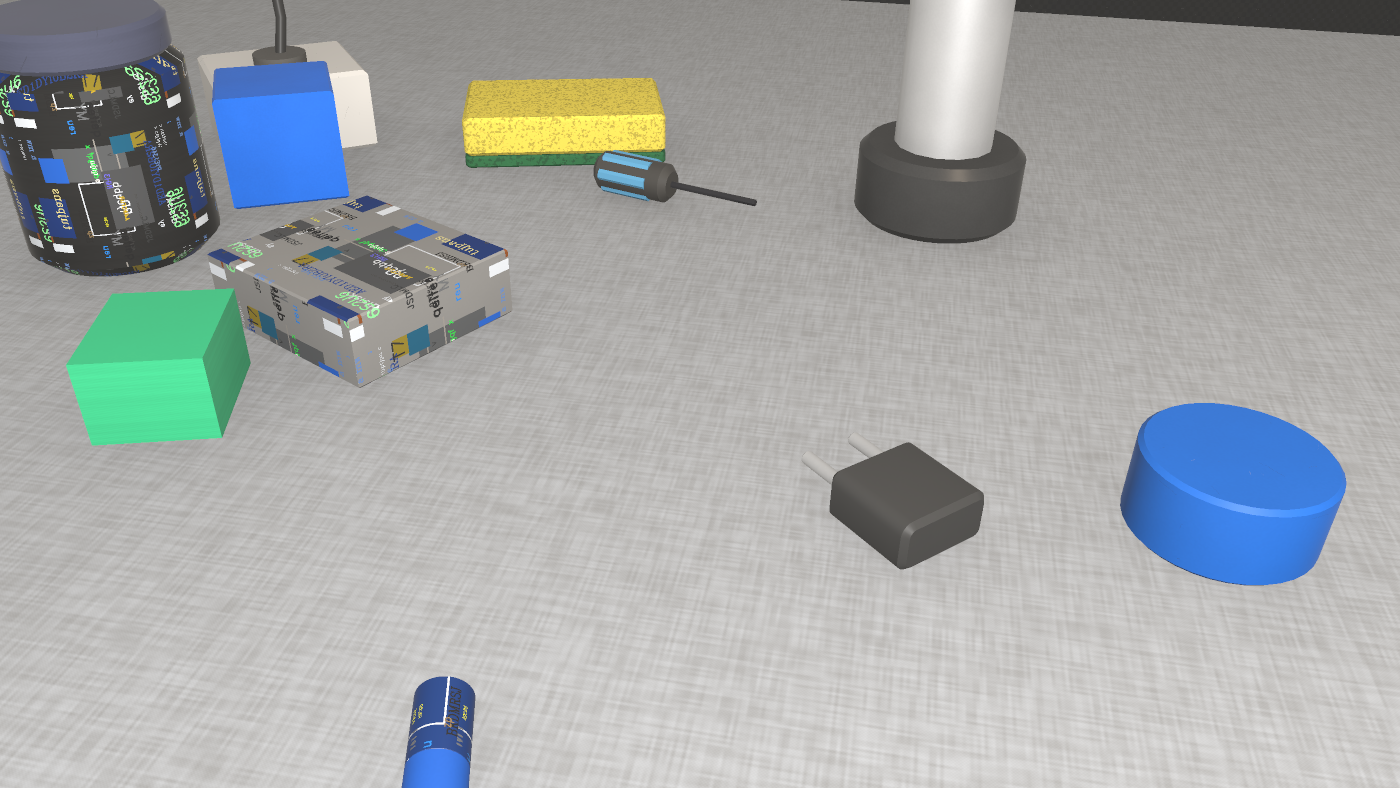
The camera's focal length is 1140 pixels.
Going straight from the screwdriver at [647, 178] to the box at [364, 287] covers 6.8 in.
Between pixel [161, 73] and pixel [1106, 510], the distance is 15.1 in.
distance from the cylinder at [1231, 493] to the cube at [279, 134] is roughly 16.5 in
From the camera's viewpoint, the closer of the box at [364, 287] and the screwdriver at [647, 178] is the box.
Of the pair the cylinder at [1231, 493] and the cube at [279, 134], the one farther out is the cube.
